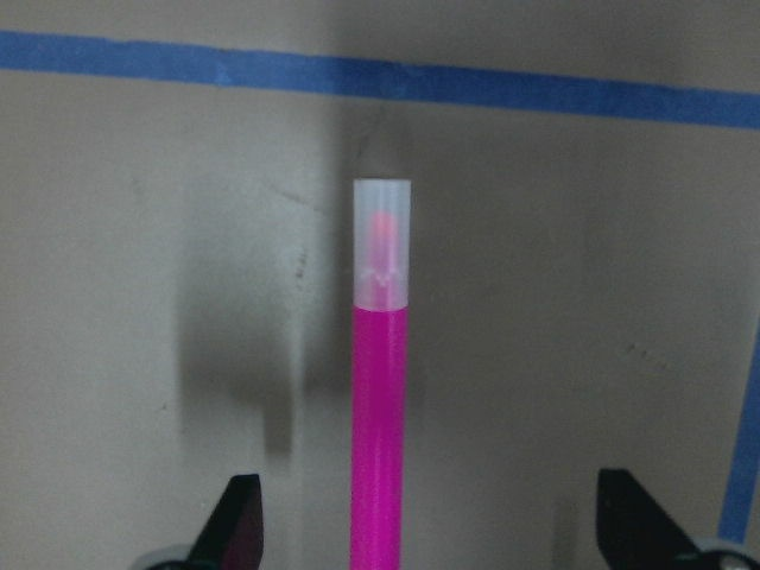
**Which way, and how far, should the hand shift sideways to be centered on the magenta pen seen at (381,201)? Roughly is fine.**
13 mm to the left

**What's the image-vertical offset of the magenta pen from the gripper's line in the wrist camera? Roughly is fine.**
82 mm up

